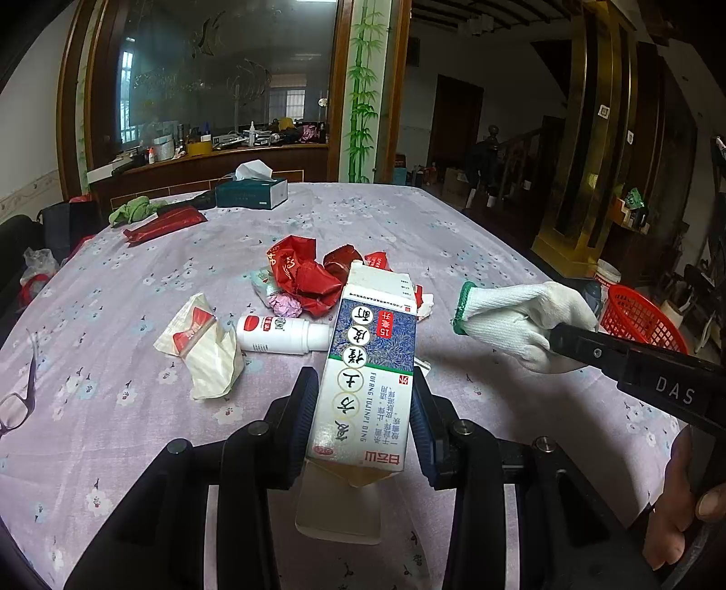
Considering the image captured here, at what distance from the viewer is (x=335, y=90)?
2.962 feet

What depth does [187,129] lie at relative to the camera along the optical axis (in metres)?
0.898

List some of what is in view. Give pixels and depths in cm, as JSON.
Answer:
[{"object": "green cloth", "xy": [132, 211], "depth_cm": 46.1}, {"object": "white bottle", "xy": [282, 334], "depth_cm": 21.3}, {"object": "blue-and-white medicine box", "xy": [370, 363], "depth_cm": 10.6}, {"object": "glove", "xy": [513, 318], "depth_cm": 15.2}, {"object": "teal tissue box", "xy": [252, 191], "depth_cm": 51.7}, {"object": "red packet", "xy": [164, 225], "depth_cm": 42.2}]

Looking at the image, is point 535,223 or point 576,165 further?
point 535,223

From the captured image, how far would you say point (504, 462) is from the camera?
0.064 metres

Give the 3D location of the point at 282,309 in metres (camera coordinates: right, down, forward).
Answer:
(-0.072, 0.006, 0.248)

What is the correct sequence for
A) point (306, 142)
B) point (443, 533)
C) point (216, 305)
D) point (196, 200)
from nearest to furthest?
point (443, 533) < point (216, 305) < point (196, 200) < point (306, 142)

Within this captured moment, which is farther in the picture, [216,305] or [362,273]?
[216,305]

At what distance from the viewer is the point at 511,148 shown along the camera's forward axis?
2559 millimetres

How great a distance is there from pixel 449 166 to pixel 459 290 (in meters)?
4.427

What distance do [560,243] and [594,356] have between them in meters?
2.170

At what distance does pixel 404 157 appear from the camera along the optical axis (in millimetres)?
4109

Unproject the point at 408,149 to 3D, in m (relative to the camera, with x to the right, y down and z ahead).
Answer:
(0.802, -2.646, 4.268)

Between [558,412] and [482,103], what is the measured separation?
555.9 centimetres

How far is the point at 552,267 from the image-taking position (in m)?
1.811

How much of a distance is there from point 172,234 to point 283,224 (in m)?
0.217

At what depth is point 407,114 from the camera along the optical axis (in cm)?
389.9

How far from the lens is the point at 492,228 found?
2.674 meters
